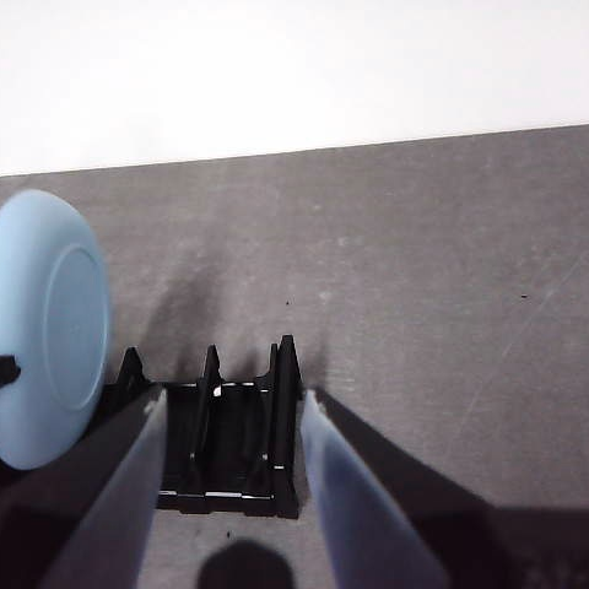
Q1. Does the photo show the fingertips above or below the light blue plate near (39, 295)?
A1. below

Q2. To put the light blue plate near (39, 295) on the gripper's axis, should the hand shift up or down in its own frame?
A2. down

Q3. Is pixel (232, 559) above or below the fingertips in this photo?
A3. below

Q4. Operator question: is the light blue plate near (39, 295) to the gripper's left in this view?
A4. yes

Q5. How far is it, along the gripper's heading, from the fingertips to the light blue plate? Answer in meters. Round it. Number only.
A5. 0.21

